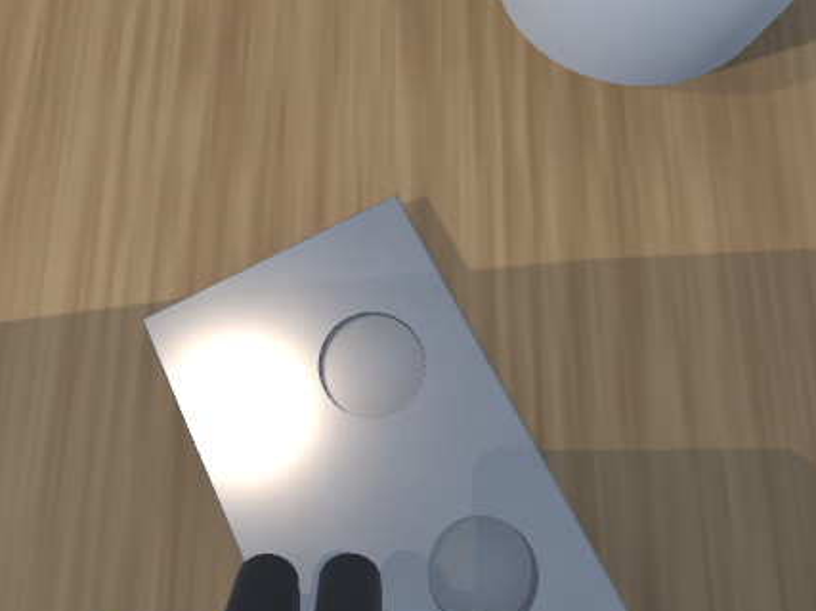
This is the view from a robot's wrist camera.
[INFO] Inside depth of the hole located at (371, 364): 0.3 centimetres
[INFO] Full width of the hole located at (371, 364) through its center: 2.2 centimetres
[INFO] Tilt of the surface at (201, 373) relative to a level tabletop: 0 degrees
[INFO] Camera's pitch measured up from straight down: 12 degrees
